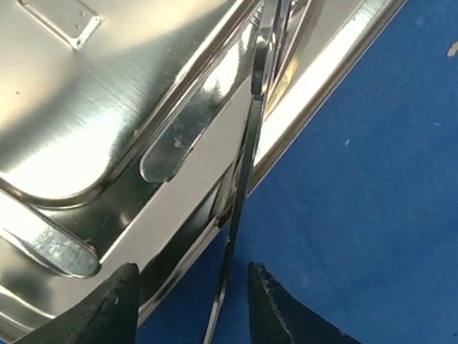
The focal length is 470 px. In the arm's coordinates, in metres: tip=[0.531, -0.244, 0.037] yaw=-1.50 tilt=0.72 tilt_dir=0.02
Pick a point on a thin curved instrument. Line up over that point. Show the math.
Thin curved instrument: pixel (235, 236)
Where the gripper would land: (194, 260)
Error right in the picture: about 0.014 m
Error up in the picture: about 0.008 m
Picture right, in the arm's axes = (cos(yaw), sin(yaw)) = (cos(-1.50), sin(-1.50)) = (0.071, -0.997)
Picture up, in the arm's axes = (-sin(yaw), cos(yaw)) = (0.997, 0.071)
Move = error right * picture right + error up * picture up = 0.014 * (0.071, -0.997) + 0.008 * (0.997, 0.071) = (0.009, -0.013) m
Goal = tip + move = (0.531, -0.244) + (0.009, -0.013) = (0.540, -0.257) m
Length of the move = sqrt(0.009^2 + (-0.013)^2) = 0.016 m
Lined up to begin with (within 0.02 m)? 0.016 < 0.02, so yes
